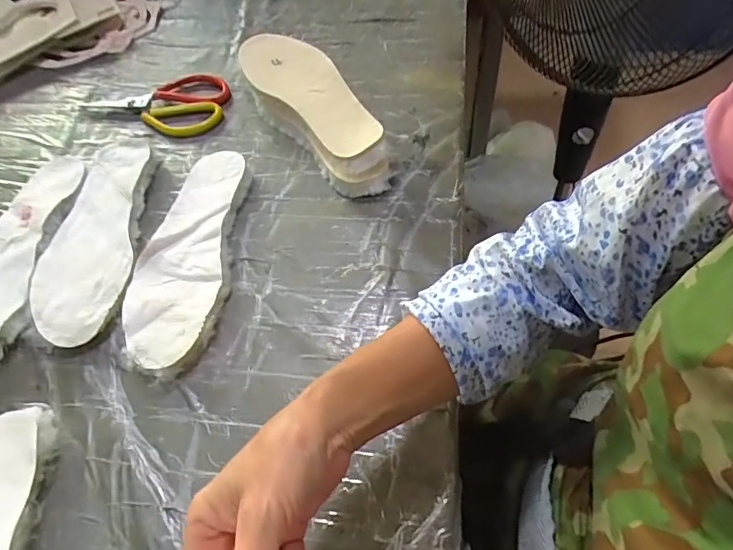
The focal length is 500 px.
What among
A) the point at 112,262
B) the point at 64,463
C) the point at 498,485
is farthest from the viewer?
the point at 112,262

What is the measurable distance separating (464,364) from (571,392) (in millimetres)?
198

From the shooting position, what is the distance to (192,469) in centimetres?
38.1

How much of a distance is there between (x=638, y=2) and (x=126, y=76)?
23.94 inches

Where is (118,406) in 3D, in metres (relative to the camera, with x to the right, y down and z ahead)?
(-0.207, 0.110, 0.414)

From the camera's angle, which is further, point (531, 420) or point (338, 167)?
point (338, 167)

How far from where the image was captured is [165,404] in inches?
16.22

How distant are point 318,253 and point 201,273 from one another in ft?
0.37

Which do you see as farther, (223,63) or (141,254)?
(223,63)

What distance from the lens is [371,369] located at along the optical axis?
29.4 centimetres

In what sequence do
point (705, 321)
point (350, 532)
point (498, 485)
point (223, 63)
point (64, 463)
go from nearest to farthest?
1. point (705, 321)
2. point (350, 532)
3. point (64, 463)
4. point (498, 485)
5. point (223, 63)

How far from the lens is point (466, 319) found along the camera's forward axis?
312mm

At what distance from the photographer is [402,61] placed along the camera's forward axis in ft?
2.07

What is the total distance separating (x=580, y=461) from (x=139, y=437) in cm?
34.2

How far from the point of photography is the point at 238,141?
0.59 m

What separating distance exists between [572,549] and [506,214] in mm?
978

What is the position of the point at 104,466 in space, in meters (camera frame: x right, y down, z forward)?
(-0.204, 0.149, 0.386)

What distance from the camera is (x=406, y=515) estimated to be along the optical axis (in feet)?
1.15

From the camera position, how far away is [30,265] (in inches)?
18.97

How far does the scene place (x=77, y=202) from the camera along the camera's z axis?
0.54m

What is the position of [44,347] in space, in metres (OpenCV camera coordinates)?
(-0.292, 0.066, 0.448)

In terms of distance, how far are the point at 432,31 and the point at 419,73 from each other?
10.3 cm

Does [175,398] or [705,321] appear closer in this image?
[705,321]
